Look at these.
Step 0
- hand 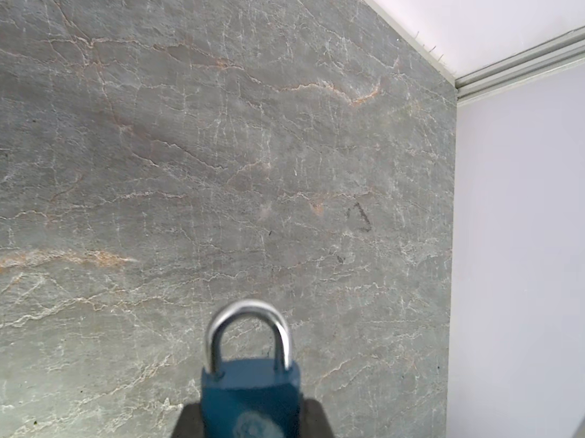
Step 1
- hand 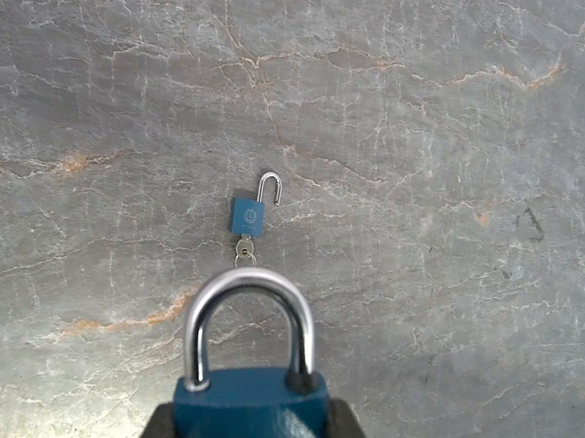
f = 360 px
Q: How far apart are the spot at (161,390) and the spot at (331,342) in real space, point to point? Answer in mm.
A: approximately 141 mm
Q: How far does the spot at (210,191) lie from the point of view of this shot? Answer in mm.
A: approximately 263 mm
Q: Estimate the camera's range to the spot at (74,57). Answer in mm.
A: approximately 220 mm
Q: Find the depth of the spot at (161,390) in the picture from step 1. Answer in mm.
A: approximately 241 mm
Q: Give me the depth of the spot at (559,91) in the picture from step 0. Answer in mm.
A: approximately 623 mm
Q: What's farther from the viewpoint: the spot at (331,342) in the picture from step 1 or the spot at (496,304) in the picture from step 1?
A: the spot at (496,304) in the picture from step 1
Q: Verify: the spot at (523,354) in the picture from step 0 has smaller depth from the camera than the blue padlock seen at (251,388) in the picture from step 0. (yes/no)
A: no
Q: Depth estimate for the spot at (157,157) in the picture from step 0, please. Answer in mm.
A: approximately 302 mm
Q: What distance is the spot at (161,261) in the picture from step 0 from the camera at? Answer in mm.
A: approximately 295 mm
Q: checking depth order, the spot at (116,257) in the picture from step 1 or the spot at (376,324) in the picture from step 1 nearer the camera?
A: the spot at (116,257) in the picture from step 1
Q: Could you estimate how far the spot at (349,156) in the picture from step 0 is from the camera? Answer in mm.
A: approximately 479 mm
